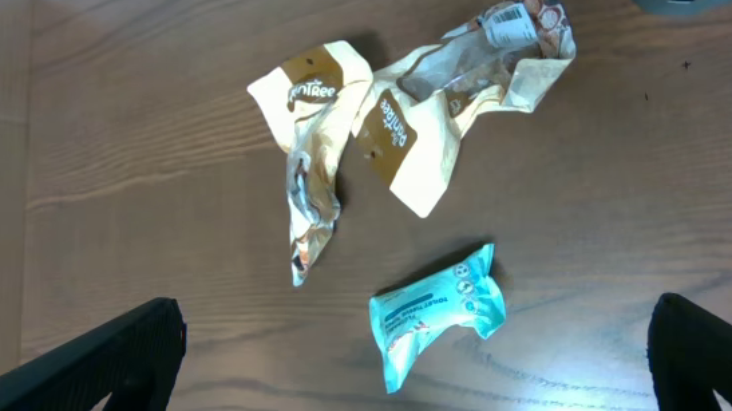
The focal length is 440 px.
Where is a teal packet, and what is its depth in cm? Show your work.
Pixel: (435, 311)
Edges: (377, 347), (499, 289)
Size in the image = sqrt((499 - 377)**2 + (347 - 289)**2) = 135 px
Real size ~ 11.1 cm
Depth = focal length * real size / size in the image = 440 * 11.1 / 135 = 36.2 cm
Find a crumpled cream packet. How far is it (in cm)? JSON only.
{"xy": [308, 130], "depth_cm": 40.0}
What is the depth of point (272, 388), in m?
0.43
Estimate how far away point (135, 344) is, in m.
0.08
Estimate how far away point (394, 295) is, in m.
0.37
